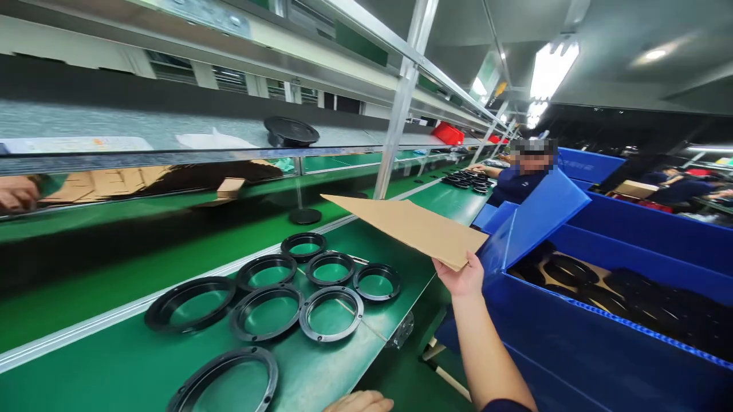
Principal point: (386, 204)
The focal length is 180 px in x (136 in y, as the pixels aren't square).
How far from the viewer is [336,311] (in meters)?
0.410

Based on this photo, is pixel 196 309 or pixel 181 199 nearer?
pixel 196 309

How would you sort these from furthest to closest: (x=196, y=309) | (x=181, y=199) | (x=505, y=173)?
1. (x=505, y=173)
2. (x=181, y=199)
3. (x=196, y=309)

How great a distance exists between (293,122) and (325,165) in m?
3.531

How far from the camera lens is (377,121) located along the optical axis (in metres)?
0.932

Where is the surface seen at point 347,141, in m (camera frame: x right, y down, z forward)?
(-0.142, -0.302, 0.665)

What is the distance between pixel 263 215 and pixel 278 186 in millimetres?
439

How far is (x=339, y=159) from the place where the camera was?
3.891 metres

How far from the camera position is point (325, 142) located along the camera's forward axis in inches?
23.54

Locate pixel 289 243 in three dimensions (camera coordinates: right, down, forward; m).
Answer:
(-0.280, 0.150, 0.529)

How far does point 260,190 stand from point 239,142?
69.5cm

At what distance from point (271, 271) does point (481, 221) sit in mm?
1080

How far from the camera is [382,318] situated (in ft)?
1.384

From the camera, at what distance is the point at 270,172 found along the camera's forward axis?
1.012m

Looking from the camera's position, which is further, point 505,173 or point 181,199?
point 505,173

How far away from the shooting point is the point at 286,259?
1.513ft

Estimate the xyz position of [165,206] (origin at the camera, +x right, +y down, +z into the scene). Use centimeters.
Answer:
(-93.4, 1.4, 77.2)

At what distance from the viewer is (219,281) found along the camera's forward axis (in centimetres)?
38.2

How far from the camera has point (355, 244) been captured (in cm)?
65.0

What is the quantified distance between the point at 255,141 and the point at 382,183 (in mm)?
471

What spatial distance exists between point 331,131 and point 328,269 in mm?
585

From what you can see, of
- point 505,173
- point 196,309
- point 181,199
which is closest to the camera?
point 196,309
